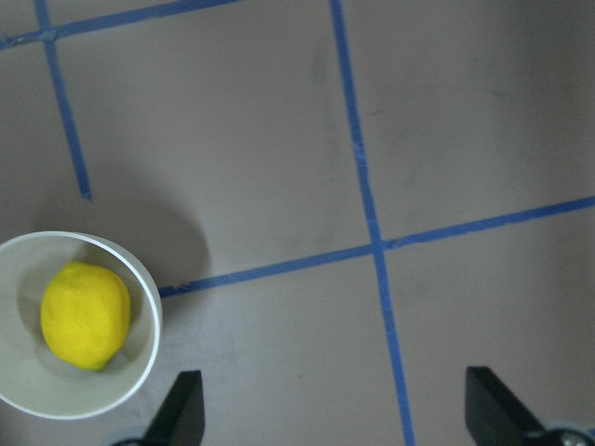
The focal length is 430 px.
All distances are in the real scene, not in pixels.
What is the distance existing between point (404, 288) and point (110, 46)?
1.098 feet

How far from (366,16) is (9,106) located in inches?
12.33

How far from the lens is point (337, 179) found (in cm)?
38.7

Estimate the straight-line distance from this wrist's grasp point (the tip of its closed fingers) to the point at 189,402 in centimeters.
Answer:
5.5

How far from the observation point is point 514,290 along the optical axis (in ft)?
1.34

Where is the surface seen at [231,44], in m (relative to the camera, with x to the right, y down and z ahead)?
(-0.057, -0.152, 0.366)

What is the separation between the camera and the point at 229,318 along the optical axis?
0.40 m

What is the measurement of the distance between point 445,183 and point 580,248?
146mm

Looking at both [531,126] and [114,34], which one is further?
[531,126]

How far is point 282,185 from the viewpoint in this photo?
15.19 inches

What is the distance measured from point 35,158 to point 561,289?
49.6 centimetres

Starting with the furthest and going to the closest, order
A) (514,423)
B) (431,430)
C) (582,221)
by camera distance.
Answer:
1. (431,430)
2. (582,221)
3. (514,423)

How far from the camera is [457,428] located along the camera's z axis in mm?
430

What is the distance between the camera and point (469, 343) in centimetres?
41.6

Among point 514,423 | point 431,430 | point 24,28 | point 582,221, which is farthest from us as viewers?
point 431,430

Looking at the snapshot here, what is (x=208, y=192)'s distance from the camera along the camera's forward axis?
1.260 ft

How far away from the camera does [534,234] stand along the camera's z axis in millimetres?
402

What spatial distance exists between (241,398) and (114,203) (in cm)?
21.7

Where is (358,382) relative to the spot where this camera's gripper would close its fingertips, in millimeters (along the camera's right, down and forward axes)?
(45, 96, 257)

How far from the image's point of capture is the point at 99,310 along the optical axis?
0.35m

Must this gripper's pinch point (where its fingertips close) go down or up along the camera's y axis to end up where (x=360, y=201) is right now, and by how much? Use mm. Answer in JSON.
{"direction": "up", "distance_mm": 77}

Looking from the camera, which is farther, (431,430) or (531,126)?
(431,430)

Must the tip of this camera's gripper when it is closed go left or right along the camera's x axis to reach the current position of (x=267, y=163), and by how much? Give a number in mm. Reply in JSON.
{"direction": "left", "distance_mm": 40}

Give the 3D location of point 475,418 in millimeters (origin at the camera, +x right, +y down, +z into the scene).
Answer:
(56, 62, 137)

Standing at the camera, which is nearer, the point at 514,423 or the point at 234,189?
the point at 514,423

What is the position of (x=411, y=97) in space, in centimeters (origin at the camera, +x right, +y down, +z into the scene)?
(9.8, -11.0, 37.9)

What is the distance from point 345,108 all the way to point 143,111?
6.85 inches
